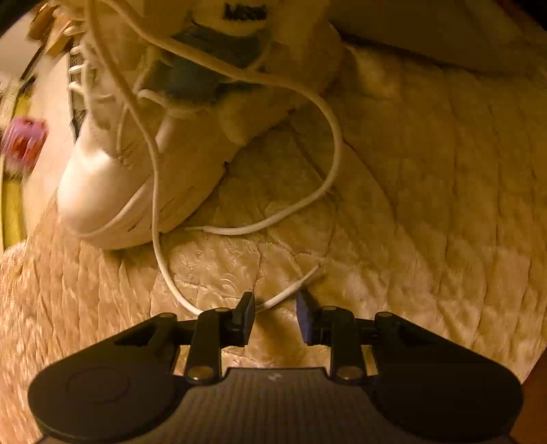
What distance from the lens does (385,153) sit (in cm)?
15.7

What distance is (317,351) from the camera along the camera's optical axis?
16.2 cm

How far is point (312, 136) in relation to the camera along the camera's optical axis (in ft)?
0.556

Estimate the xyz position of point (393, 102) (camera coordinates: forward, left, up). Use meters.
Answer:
(0.155, -0.086, 0.100)

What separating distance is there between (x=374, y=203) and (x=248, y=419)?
0.483 feet

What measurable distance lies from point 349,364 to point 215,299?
136mm

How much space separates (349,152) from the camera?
0.163 meters

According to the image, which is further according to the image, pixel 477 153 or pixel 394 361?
pixel 477 153

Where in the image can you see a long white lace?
[337,153]

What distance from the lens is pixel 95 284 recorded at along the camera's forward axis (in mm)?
223

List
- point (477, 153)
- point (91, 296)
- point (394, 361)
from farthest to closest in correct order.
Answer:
point (91, 296)
point (477, 153)
point (394, 361)

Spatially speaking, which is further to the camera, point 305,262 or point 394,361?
point 305,262

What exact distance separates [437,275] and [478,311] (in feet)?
0.155

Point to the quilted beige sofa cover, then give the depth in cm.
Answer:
[427, 222], 14.7 cm

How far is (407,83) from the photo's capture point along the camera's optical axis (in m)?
0.151

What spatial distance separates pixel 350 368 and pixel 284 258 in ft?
0.369

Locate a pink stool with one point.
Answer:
[24, 143]

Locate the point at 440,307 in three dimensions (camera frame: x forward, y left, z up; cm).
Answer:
(14.2, -11.0, -4.8)

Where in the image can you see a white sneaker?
[143,164]

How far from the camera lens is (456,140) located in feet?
0.463

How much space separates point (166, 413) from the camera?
0.140 feet
